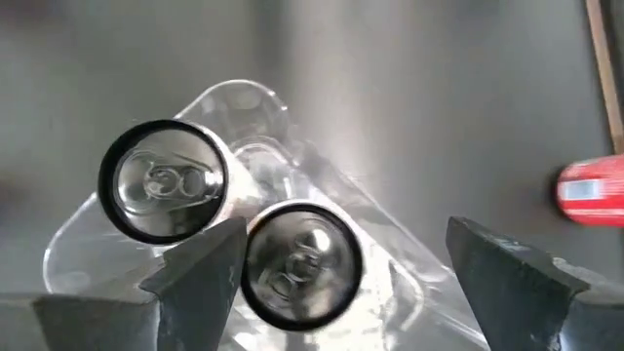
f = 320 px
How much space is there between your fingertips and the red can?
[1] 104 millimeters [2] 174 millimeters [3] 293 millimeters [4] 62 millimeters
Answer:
[3]
